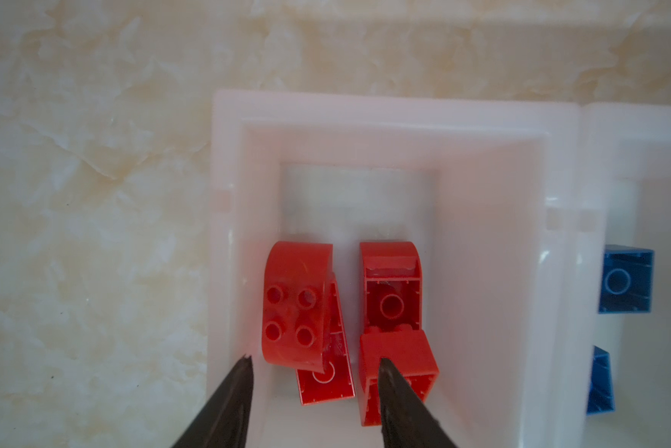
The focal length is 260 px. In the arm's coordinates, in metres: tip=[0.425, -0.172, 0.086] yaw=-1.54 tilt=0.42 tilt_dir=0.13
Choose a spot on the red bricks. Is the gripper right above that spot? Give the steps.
Red bricks: at (295, 312)
Where the gripper would land: (315, 336)
Error right in the picture ≈ -0.010 m
Error up in the picture ≈ 0.009 m
Picture right, in the arm's axes = (cos(yaw), sin(yaw)) = (cos(-1.54), sin(-1.54)) = (0.031, -1.000)
Picture up, in the arm's axes = (-sin(yaw), cos(yaw)) = (1.000, 0.031)
Move = error right × picture right + error up × picture up = -0.010 × (0.031, -1.000) + 0.009 × (1.000, 0.031) = (0.009, 0.010) m
New position = tip + move = (0.425, -0.172) + (0.009, 0.010) = (0.434, -0.162) m
Length of the move = √(0.009² + 0.010²) = 0.013 m
Lined up (within 0.02 m)? 0.013 < 0.02, so yes
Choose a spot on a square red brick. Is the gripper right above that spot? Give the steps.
Square red brick: at (410, 358)
Where the gripper would land: (315, 336)
Error right in the picture ≈ 0.044 m
Error up in the picture ≈ -0.008 m
Picture right, in the arm's axes = (cos(yaw), sin(yaw)) = (cos(-1.54), sin(-1.54)) = (0.031, -1.000)
Picture up, in the arm's axes = (-sin(yaw), cos(yaw)) = (1.000, 0.031)
Move = error right × picture right + error up × picture up = 0.044 × (0.031, -1.000) + (-0.008) × (1.000, 0.031) = (-0.007, -0.044) m
New position = tip + move = (0.425, -0.172) + (-0.007, -0.044) = (0.418, -0.216) m
Length of the move = √((-0.007)² + (-0.044)²) = 0.045 m
Lined up (within 0.02 m)? 0.045 ≥ 0.02, so no
